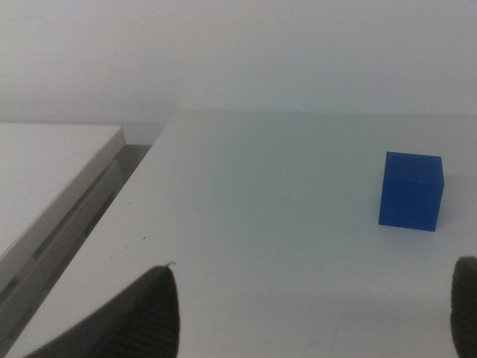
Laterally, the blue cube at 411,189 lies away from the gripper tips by 4 inches right.
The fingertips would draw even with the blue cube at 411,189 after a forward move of 10 inches.
